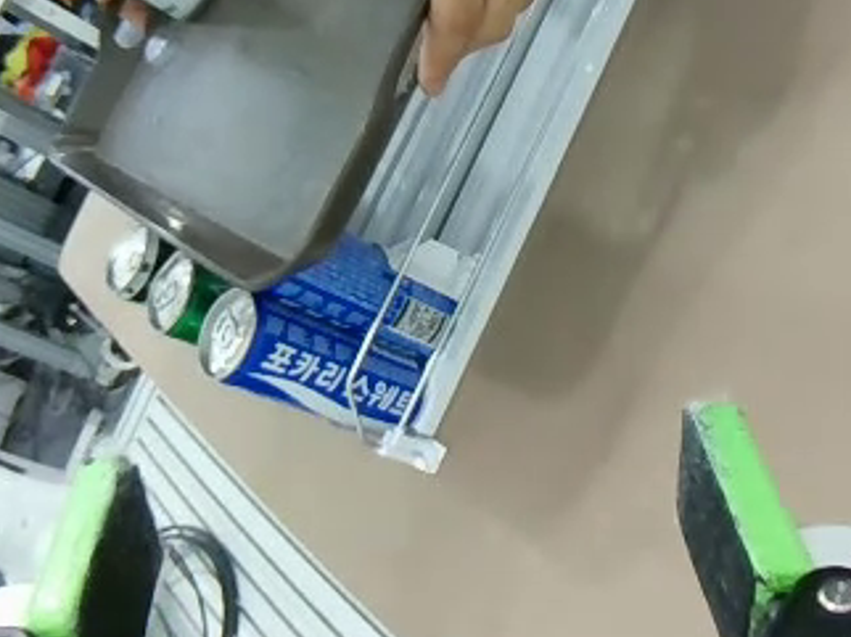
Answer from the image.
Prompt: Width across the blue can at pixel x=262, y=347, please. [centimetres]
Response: 4.9 centimeters

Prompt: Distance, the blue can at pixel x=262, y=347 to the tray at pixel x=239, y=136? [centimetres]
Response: 13.3 centimeters

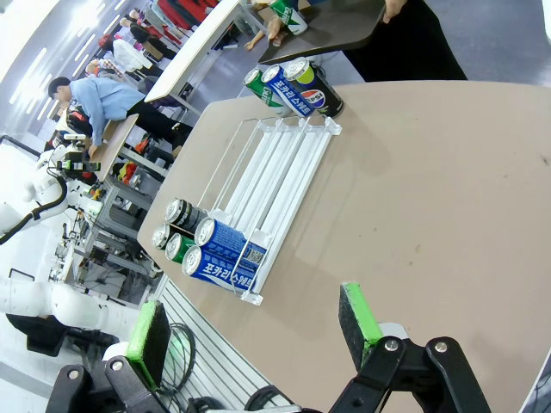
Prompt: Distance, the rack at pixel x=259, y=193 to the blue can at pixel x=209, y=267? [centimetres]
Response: 23.7 centimeters

